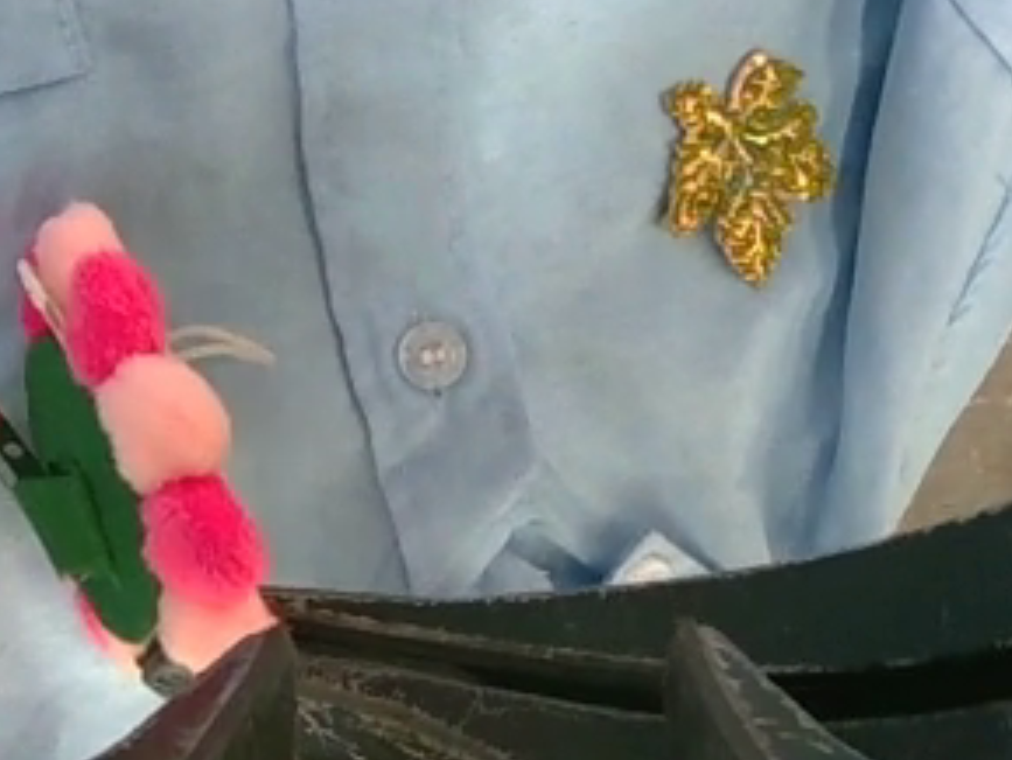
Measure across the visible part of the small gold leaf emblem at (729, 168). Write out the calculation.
True size: about 4.1 cm
Endpoints: (682, 237), (798, 70)
Size in the image = sqrt((798 - 682)^2 + (237 - 70)^2) = 203 px
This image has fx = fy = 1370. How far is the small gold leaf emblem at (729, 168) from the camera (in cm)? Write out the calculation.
Distance = focal length * true size / size in the image = 1370 * 4.1 / 203 = 27.7 cm
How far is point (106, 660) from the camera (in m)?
0.215
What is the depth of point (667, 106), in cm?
25.0
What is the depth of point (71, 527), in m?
0.187
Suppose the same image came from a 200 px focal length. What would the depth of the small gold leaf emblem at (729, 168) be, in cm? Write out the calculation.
Distance = focal length * true size / size in the image = 200 * 4.1 / 203 = 4.0 cm
